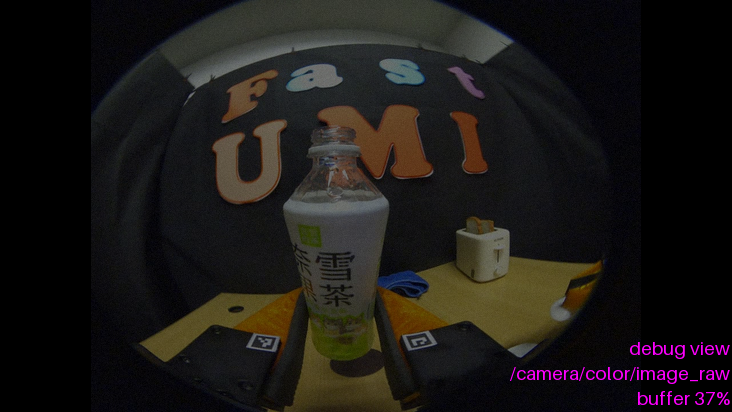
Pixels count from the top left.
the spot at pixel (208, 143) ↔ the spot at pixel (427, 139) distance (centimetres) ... 74.1
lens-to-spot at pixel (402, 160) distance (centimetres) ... 51.7
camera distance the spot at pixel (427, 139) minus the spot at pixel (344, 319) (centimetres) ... 45.2
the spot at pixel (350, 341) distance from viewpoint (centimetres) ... 9.5
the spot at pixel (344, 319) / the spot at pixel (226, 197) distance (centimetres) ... 50.3
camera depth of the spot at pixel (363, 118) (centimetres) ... 49.3
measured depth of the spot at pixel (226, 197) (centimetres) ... 40.4
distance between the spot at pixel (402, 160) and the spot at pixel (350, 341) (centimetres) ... 50.9
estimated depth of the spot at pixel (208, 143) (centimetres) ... 41.5
